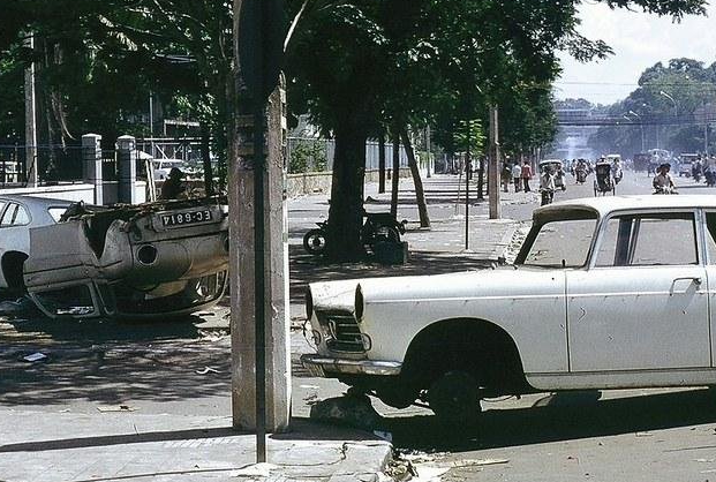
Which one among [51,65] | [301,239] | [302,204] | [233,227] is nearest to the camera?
[233,227]

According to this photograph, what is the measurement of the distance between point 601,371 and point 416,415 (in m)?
1.65

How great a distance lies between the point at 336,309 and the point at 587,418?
203 cm

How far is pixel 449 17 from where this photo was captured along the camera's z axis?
2320 cm

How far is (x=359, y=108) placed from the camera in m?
24.3

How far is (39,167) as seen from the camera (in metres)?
35.8

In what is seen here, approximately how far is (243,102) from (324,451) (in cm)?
211

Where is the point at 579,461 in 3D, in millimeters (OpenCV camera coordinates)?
(1321, 1317, 8465)

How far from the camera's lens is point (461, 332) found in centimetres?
919

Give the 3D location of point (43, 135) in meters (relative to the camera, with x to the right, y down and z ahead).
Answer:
(-10.91, -3.66, 49.20)

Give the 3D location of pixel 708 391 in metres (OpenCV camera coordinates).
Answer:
(2.67, 1.14, 10.77)

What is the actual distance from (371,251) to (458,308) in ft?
52.6

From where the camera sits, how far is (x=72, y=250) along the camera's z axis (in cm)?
1622

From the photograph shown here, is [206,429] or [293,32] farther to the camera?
[293,32]

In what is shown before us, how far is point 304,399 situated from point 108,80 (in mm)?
13005

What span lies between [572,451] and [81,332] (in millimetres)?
8336

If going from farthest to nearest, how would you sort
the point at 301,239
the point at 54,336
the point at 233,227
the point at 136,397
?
the point at 301,239 → the point at 54,336 → the point at 136,397 → the point at 233,227

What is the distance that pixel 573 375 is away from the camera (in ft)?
30.0

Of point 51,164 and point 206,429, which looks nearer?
point 206,429

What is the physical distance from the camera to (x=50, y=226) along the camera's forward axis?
1629 centimetres

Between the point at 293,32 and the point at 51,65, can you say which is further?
the point at 51,65

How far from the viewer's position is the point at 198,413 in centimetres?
1050

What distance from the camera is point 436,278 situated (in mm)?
9157
